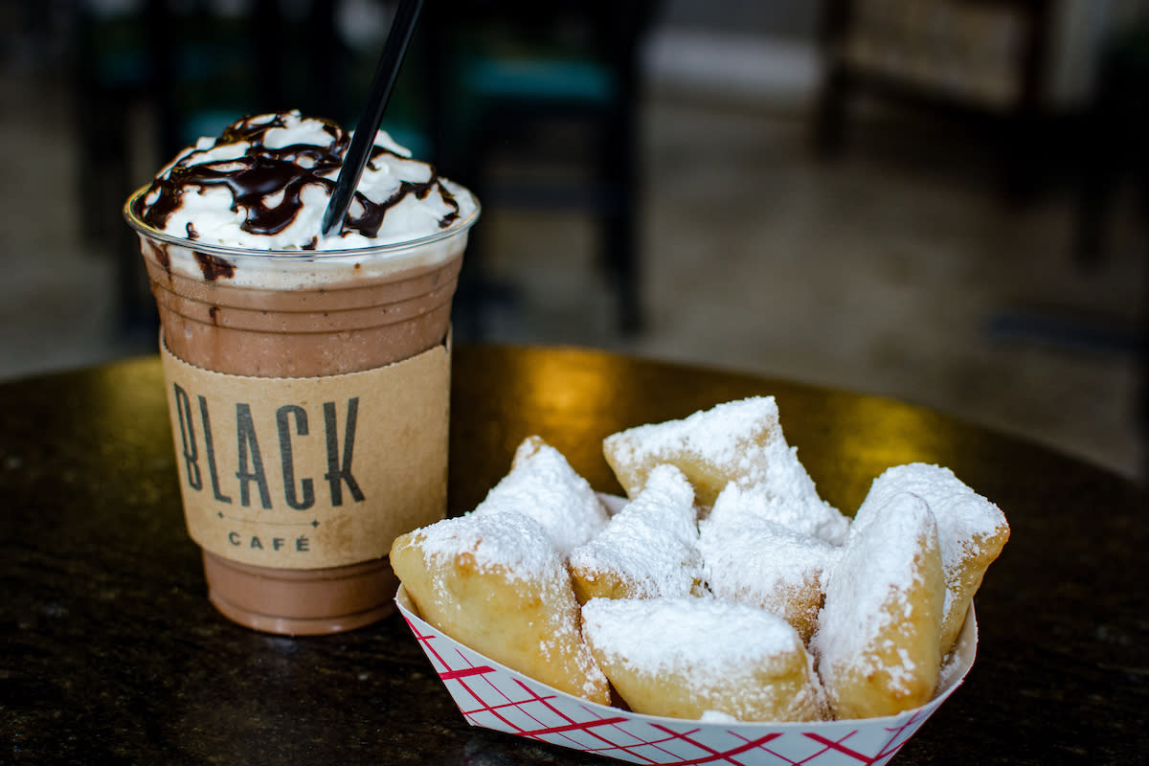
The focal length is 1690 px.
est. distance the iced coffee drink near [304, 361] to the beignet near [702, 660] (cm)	14.2
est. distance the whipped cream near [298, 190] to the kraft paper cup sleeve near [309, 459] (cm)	7.7
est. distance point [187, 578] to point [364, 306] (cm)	11.5
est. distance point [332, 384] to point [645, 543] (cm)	9.8
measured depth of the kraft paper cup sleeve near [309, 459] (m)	0.479
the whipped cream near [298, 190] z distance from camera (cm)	45.7
